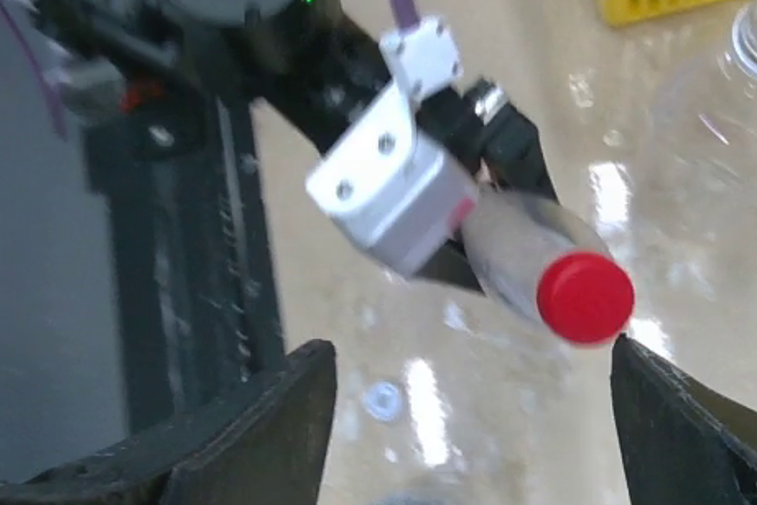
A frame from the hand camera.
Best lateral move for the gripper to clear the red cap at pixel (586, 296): left.
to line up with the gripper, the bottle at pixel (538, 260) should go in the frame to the left.
